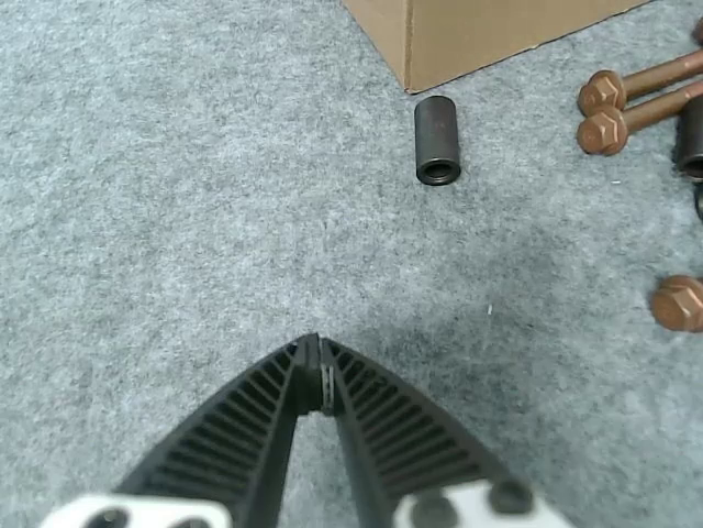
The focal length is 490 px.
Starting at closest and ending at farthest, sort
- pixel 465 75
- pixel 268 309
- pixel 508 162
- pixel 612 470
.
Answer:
pixel 612 470
pixel 268 309
pixel 508 162
pixel 465 75

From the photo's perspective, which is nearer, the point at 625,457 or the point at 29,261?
the point at 625,457

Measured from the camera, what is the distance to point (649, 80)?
21.3 cm

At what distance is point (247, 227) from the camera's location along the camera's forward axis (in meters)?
0.209

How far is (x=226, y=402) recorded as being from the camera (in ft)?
0.332

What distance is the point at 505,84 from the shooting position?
23.3 cm

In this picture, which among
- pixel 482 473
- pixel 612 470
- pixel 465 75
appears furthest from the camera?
pixel 465 75

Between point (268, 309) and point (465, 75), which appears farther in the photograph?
point (465, 75)

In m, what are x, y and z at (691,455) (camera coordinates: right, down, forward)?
(0.108, 0.061, 0.157)

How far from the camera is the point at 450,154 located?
0.654ft

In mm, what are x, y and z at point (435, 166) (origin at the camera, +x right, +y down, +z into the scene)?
(36, -41, 209)

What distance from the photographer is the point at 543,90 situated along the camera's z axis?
0.755 ft

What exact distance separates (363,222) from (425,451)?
128 millimetres

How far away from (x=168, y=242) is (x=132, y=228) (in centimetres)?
1.9

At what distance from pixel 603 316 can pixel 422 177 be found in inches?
3.42

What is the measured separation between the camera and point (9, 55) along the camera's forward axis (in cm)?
27.4

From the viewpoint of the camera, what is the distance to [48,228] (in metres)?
0.216

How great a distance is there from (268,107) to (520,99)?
11.8cm

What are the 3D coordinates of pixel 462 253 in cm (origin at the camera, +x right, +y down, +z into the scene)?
(4.4, -0.4, 19.5)

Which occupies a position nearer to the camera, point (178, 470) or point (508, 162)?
point (178, 470)

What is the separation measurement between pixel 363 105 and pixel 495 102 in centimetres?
6.1

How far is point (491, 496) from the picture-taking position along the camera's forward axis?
75mm

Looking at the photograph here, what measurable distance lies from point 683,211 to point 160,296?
8.23 inches
